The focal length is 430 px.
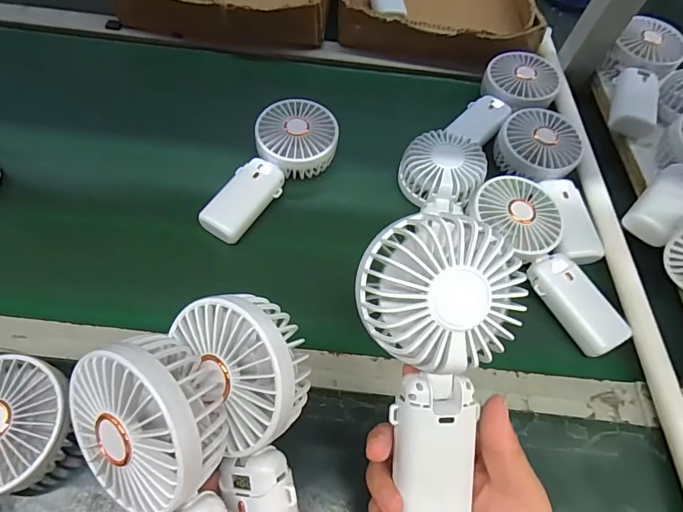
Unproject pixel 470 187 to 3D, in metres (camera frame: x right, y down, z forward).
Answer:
(0.130, -0.069, 0.450)

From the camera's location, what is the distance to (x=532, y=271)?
0.425m

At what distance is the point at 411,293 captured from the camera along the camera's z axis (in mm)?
229

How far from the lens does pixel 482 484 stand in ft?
0.842

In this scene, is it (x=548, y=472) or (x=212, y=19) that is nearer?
(x=548, y=472)

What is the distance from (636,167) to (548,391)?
292 millimetres

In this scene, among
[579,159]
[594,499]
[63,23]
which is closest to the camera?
[594,499]

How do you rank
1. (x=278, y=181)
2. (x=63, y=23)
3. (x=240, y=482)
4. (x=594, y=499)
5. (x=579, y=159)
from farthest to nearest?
1. (x=63, y=23)
2. (x=579, y=159)
3. (x=278, y=181)
4. (x=594, y=499)
5. (x=240, y=482)

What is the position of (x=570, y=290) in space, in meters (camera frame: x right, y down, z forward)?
(0.207, 0.032, 0.413)

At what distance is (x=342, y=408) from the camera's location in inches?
13.34

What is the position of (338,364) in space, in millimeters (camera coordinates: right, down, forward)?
(-3, 93, 366)

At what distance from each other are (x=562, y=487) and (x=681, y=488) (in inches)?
3.52

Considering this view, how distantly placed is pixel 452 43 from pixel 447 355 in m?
0.479

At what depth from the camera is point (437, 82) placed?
0.599 metres

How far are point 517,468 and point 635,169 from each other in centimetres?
41.1

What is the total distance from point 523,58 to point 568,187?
0.189 meters

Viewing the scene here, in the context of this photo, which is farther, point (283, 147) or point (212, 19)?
point (212, 19)

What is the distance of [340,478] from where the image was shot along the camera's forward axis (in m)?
0.319

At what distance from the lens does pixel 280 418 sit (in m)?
0.218

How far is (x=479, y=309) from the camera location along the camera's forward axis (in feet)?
0.755

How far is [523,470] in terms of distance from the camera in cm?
24.6

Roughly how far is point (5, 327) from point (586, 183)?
58.3cm

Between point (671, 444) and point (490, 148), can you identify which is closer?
point (671, 444)
